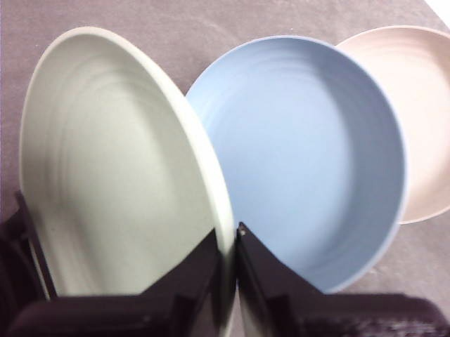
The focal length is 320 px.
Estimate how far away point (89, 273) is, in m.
0.21
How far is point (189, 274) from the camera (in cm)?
8.8
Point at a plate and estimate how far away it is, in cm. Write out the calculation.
Pixel: (300, 126)
Endpoints: (263, 38), (358, 276)
Apparent size = √((358 − 263)² + (276 − 38)²) = 256 px
True size ≈ 18.4 cm
Depth = focal length × true size / apparent size = 320 × 18.4 / 256 = 23.0 cm
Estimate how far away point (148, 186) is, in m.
0.17
